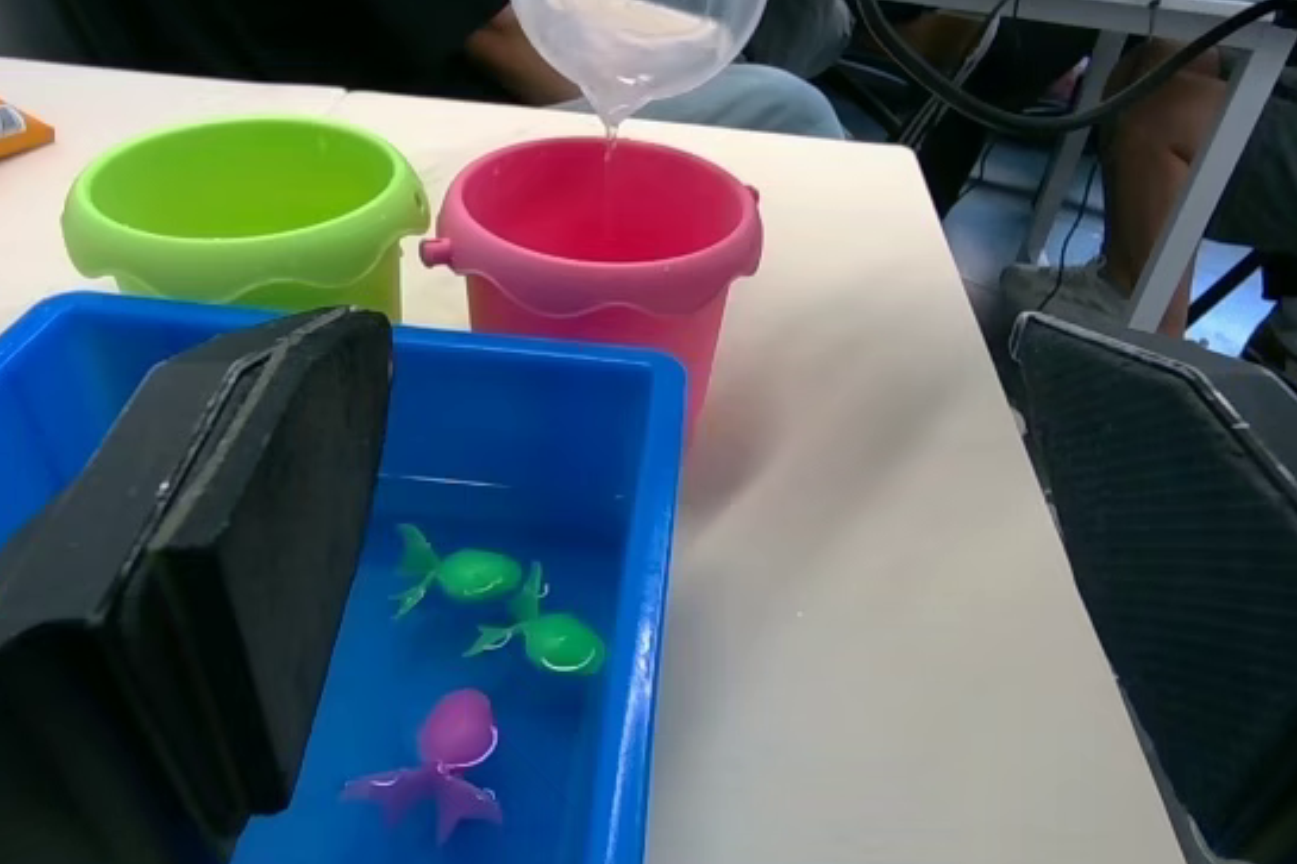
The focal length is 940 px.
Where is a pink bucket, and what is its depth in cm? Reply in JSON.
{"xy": [631, 265], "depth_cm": 30.0}
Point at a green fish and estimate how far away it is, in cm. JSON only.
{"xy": [472, 574], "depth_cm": 28.1}
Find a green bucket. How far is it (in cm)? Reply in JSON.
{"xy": [308, 189], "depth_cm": 37.9}
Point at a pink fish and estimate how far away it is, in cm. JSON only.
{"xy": [455, 741], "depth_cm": 23.2}
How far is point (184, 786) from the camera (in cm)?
6.3
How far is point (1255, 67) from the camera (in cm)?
107.8
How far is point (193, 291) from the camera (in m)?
0.294
